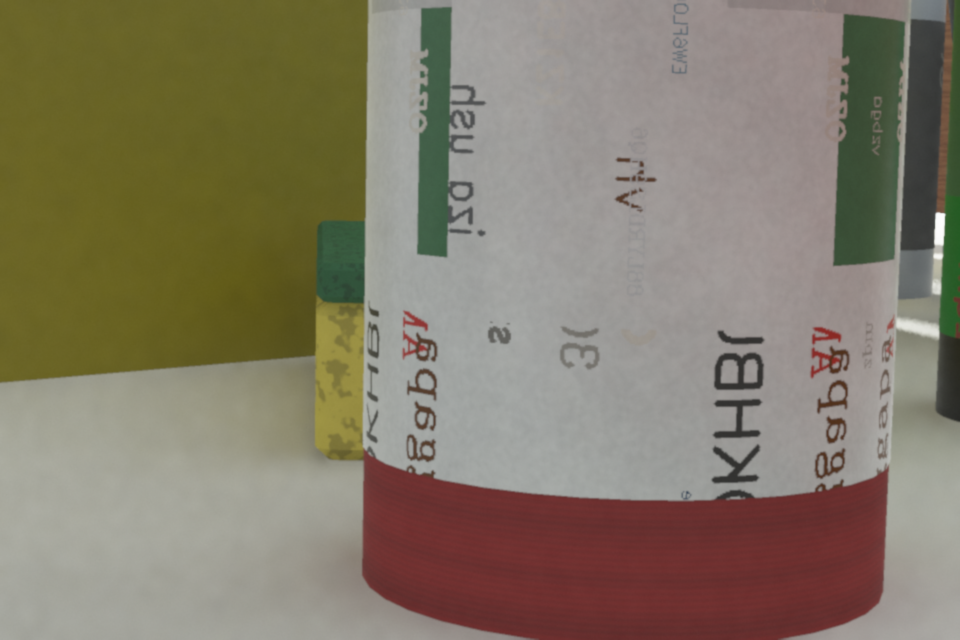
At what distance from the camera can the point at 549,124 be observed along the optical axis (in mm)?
176

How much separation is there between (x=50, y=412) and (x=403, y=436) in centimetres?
13.9

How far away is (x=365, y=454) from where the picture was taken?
0.202 m

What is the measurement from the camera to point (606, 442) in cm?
17.7

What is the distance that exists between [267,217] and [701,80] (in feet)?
0.718

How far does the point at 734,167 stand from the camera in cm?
17.5

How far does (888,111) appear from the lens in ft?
0.614

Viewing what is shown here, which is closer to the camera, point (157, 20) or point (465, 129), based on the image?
point (465, 129)

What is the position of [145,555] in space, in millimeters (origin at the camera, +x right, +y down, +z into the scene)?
(-40, 28, 213)

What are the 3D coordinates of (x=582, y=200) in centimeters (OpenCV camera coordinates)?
(1.0, -1.2, 17.5)

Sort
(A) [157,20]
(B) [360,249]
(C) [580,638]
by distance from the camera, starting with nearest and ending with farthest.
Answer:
1. (C) [580,638]
2. (B) [360,249]
3. (A) [157,20]

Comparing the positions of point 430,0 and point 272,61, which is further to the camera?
point 272,61

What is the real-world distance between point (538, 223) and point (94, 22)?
19.8 cm

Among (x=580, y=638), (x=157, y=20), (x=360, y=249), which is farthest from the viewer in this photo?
(x=157, y=20)

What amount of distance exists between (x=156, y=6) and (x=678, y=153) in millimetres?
209

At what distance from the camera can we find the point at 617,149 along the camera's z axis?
0.571 feet

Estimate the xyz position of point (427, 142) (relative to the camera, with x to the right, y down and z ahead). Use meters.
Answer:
(-0.005, -0.018, 0.184)

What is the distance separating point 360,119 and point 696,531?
23.1 cm

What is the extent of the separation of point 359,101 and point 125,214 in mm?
63

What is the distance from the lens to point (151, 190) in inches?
14.28

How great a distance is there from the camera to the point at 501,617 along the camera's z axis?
0.183 m

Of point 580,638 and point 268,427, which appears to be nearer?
point 580,638

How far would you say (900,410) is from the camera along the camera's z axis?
33.4 centimetres
